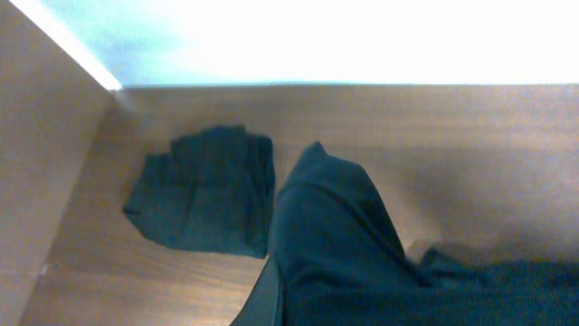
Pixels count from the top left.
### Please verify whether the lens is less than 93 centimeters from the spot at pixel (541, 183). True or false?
true

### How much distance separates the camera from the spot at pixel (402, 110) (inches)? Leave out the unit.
23.0

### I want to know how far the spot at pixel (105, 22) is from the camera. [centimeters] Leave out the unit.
53.9

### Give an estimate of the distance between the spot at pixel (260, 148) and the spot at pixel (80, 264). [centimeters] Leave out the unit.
40.1

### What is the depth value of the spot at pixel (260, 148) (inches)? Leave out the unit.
21.6

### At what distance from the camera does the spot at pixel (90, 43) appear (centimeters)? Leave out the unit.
59.1

